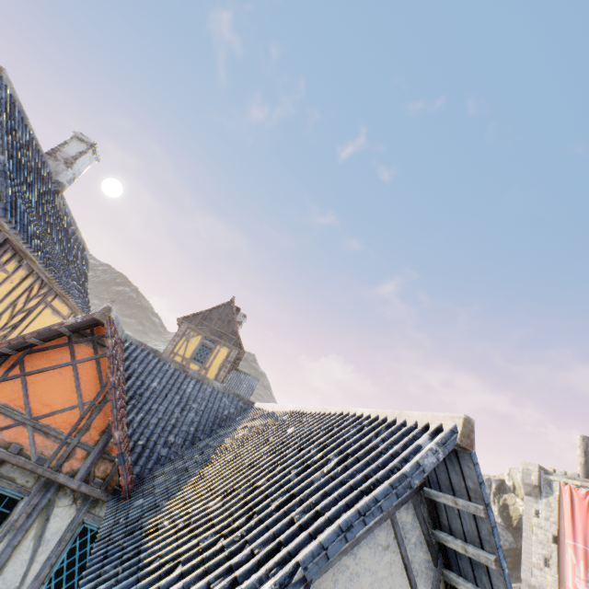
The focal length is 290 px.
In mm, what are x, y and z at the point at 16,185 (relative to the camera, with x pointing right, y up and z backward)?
(-6562, 2570, -6941)

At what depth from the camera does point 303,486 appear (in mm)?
3197

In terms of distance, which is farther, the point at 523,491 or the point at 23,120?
the point at 523,491

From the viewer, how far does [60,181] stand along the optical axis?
34.6 ft

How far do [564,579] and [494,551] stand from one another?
3433 cm

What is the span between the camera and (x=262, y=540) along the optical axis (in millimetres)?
2582

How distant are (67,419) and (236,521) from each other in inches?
185

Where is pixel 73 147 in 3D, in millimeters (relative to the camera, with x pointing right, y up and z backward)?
(-8526, 5654, -11344)

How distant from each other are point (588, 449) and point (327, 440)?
41.8 m

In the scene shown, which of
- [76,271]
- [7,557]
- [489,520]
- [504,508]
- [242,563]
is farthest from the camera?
[504,508]

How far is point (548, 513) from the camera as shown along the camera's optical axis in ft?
86.0

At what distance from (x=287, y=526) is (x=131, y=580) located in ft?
5.06

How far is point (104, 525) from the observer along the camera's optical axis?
440 centimetres

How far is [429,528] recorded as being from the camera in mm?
3535

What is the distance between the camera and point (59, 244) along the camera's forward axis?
1069cm

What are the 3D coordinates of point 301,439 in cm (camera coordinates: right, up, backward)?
(11, -228, -464)

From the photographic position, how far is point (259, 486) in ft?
12.1

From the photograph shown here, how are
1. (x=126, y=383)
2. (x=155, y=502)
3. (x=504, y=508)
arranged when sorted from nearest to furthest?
(x=155, y=502) < (x=126, y=383) < (x=504, y=508)

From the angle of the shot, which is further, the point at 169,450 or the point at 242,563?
the point at 169,450

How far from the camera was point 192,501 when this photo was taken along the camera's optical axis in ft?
13.6

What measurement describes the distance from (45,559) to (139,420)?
2.67 metres

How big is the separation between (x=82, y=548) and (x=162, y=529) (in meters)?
3.97

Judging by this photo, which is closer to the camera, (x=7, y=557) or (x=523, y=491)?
(x=7, y=557)
